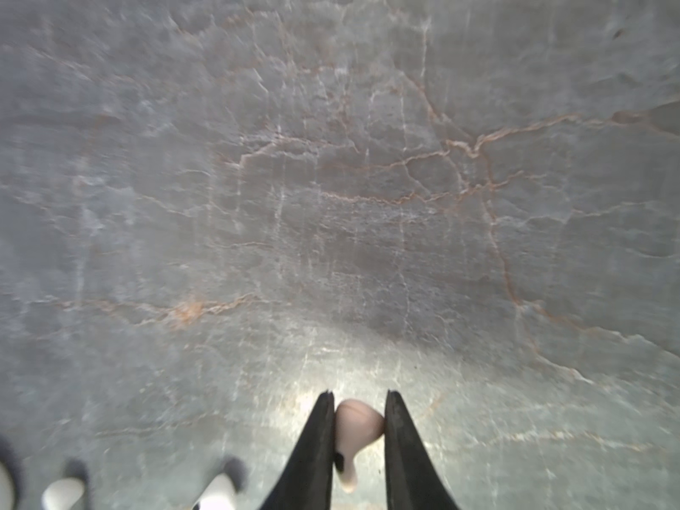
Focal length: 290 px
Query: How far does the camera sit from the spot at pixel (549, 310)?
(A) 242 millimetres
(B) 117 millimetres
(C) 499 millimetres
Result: (B) 117 millimetres
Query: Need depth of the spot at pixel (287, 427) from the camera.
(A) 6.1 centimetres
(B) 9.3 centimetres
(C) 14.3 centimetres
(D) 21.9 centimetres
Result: (C) 14.3 centimetres
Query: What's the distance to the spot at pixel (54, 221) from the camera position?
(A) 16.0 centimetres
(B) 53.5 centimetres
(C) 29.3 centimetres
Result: (A) 16.0 centimetres
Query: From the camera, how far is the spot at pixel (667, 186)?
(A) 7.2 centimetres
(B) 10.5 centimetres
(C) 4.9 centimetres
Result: (B) 10.5 centimetres
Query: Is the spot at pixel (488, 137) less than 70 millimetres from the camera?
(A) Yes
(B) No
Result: (B) No
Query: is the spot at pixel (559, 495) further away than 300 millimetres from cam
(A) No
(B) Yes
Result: (A) No
